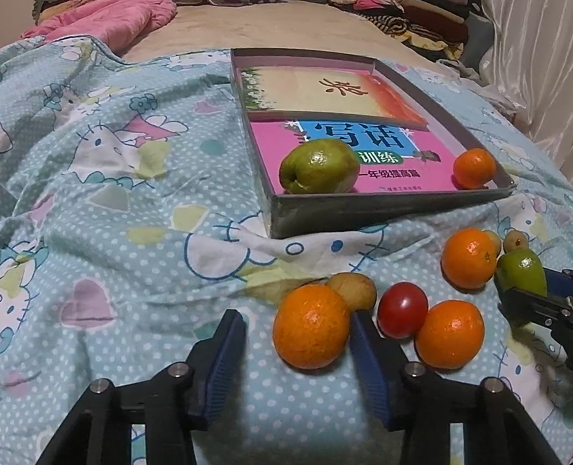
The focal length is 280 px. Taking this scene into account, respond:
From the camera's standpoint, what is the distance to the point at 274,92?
10.33 inches

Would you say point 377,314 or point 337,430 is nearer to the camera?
point 337,430

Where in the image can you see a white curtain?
[572,42]

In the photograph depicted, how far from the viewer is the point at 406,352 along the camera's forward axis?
0.126m

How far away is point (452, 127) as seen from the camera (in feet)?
0.838

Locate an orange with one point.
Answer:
[473,168]

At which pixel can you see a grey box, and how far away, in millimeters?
[391,209], 159 millimeters

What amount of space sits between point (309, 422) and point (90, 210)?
6.45 inches

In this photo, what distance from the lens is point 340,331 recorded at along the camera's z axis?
0.107 meters

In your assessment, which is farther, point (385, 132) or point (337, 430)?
point (385, 132)

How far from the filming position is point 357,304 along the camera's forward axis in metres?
0.128

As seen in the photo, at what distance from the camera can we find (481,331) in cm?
11.1

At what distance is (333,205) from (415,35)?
1.694 meters

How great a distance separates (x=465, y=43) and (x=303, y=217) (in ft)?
6.468

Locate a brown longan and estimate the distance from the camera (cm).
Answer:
[353,290], 13.0 cm

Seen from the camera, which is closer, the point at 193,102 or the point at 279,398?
the point at 279,398

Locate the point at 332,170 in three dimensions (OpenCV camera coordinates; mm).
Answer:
(26, -35, 152)

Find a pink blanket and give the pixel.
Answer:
(107, 17)

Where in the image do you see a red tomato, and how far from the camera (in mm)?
(403, 309), 123 mm

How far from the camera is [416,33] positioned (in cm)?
117.7

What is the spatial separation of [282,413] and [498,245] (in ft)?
0.593

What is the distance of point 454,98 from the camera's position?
38.9 cm

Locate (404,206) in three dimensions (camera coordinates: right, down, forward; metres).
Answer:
(0.072, -0.016, 0.159)
